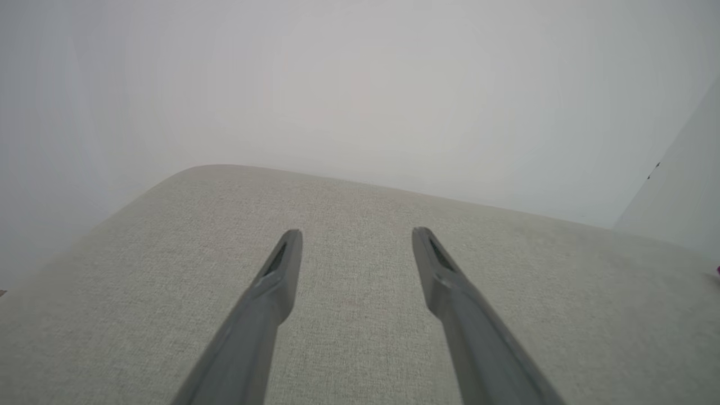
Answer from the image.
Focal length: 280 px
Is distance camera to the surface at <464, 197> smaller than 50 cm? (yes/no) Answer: No
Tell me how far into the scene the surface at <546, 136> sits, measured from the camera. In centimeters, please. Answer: 61.6 cm
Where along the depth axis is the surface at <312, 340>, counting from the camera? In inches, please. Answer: 8.5 in
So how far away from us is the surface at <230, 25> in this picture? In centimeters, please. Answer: 50.0 cm
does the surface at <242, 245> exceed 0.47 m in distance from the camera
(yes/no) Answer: No
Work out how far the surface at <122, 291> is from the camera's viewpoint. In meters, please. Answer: 0.232 m
